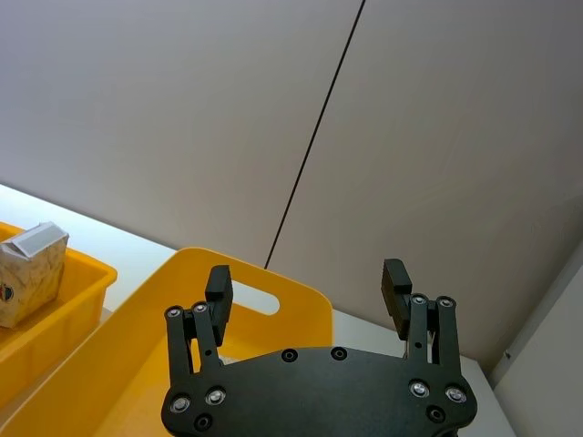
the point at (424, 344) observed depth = 14 centimetres
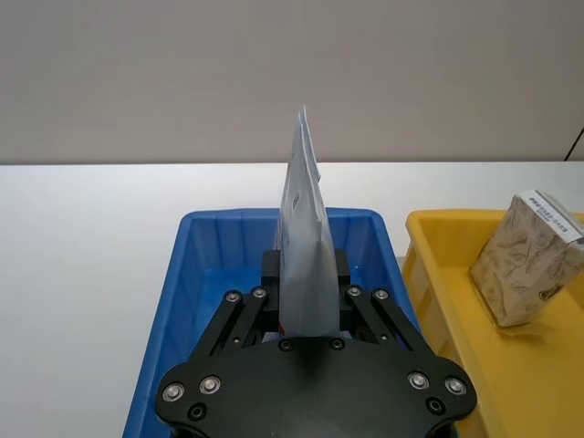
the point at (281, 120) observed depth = 47 centimetres
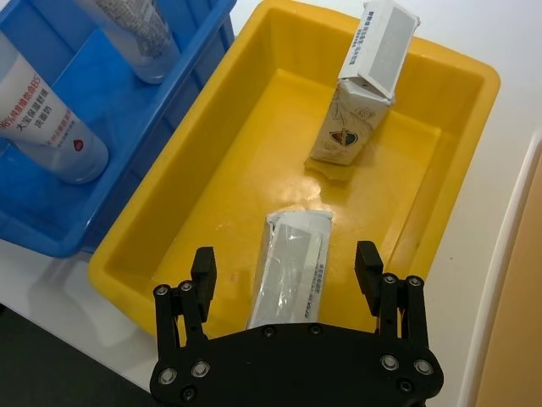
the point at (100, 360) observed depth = 25 centimetres
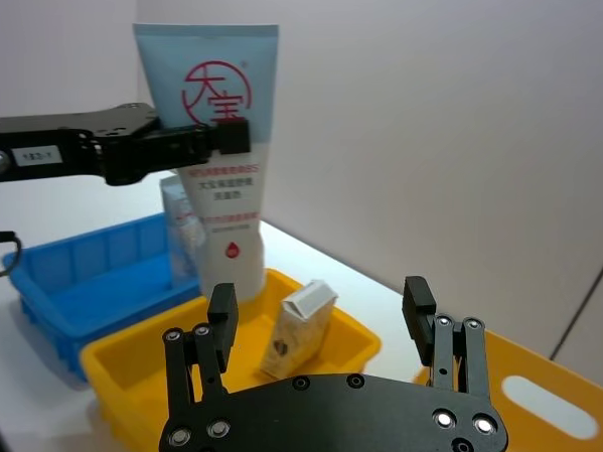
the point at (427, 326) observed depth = 16 centimetres
